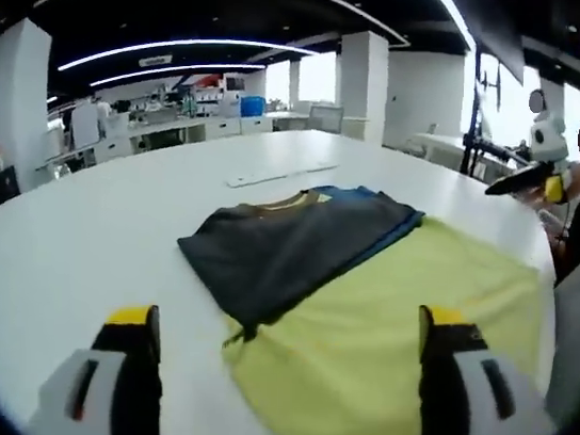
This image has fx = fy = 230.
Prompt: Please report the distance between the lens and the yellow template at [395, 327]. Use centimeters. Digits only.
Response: 15.7

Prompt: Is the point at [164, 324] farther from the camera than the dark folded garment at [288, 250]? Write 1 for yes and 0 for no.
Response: 0

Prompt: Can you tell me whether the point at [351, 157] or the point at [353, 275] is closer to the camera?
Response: point at [353, 275]

